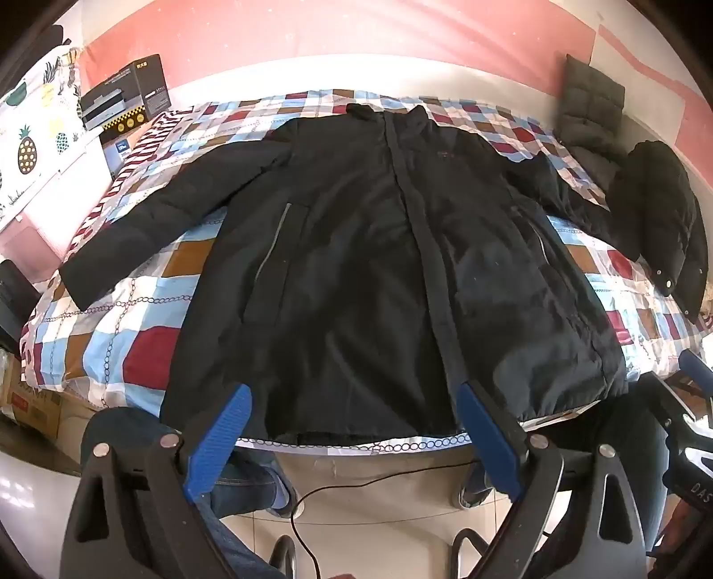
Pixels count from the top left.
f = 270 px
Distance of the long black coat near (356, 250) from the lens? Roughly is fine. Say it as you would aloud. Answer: two hundred eighty-eight millimetres
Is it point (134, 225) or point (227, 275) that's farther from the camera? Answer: point (134, 225)
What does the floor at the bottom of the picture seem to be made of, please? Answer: Glossy, light-coloured tiles
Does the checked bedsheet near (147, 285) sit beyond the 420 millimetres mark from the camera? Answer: nope
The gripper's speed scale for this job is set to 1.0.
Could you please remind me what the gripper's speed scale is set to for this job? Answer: The gripper's speed scale is set to 1.0.
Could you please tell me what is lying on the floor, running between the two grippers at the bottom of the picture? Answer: A thin black cable
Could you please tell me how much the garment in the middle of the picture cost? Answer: I'm sorry, but the photo doesn't show what the garment cost.
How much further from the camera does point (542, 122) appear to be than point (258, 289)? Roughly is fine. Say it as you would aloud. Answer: four hundred eighty-four millimetres
